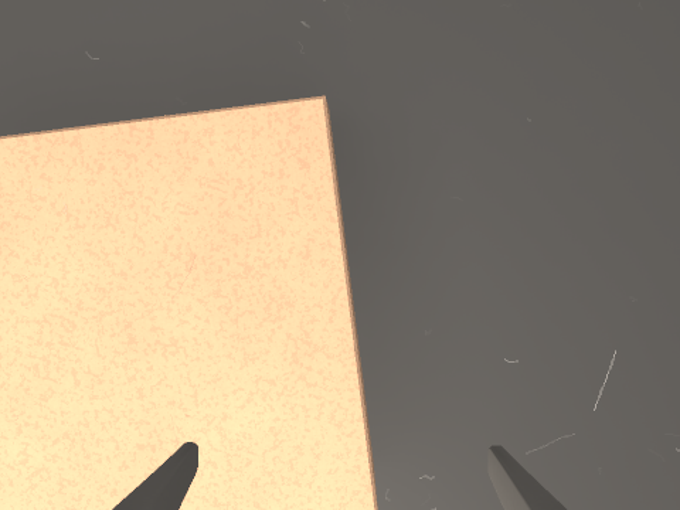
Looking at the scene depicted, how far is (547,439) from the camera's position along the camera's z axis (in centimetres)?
22.3

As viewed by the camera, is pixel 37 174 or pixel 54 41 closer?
pixel 37 174

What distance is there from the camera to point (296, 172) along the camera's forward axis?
0.579 ft

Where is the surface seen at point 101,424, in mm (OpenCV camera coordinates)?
(-64, 46, 184)

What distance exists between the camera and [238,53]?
0.211 metres

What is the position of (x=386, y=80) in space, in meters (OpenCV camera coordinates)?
(0.014, -0.055, 0.211)

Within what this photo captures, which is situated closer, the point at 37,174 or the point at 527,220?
the point at 37,174

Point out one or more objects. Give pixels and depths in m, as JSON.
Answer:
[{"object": "box", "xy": [152, 310], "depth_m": 0.181}]

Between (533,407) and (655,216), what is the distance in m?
0.073

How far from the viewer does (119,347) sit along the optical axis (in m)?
0.182

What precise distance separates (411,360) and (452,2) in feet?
0.373

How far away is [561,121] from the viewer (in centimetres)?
21.2

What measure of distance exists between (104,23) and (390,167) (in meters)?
0.099

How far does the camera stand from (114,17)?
0.691ft

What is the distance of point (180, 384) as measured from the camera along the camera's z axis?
183 mm

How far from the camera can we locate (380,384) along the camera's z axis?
0.222 m

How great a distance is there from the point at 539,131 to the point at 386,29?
0.057 metres
